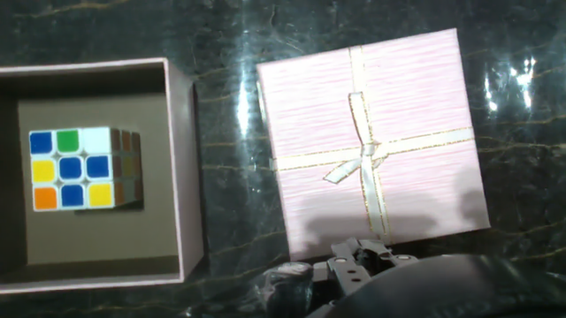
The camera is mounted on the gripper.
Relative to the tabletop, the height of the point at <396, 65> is 3.3 centimeters.
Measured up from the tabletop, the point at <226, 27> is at 0.0 centimeters.
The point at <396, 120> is 3.3 centimeters above the tabletop.
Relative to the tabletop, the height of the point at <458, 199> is 3.0 centimeters.
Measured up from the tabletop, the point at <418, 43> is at 3.2 centimeters.
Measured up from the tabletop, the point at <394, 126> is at 3.3 centimeters.
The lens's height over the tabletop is 33.1 centimeters.
